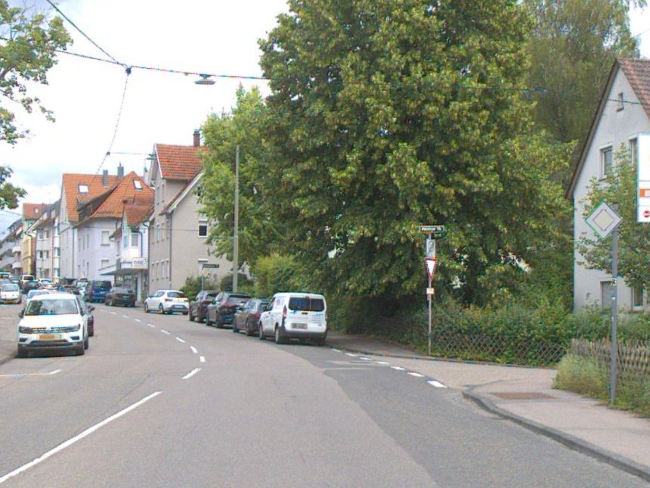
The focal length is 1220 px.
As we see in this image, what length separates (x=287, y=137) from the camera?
46.1 m

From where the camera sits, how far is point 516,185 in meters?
45.4

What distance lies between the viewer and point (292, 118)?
45.2 metres

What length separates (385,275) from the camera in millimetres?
43531

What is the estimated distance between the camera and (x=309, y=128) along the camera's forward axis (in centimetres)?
4469

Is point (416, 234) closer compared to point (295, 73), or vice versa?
point (416, 234)

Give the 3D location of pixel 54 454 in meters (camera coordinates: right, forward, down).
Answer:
(-2.86, 12.78, 2.11)

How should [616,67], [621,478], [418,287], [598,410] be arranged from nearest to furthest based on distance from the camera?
[621,478] < [598,410] < [418,287] < [616,67]

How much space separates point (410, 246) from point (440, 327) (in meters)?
3.30

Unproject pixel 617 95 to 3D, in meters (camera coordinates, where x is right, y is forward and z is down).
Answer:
(12.45, 52.26, -5.99)

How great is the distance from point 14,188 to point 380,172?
12.4m

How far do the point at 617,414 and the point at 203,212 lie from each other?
63.1 m

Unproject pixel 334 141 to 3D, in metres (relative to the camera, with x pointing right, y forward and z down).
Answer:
(0.32, 43.51, -3.47)

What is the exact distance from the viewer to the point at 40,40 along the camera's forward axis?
34.4m

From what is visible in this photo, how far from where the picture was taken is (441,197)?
42.6 m

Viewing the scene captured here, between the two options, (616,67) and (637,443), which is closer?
(637,443)

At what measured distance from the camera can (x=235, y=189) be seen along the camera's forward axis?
77964 mm

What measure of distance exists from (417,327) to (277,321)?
5143 mm

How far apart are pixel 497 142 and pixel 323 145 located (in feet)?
27.5

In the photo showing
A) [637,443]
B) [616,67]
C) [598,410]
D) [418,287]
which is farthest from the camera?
[616,67]

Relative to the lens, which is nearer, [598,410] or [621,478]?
[621,478]

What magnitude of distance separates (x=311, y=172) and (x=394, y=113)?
3.66 meters

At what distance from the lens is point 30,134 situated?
38614mm
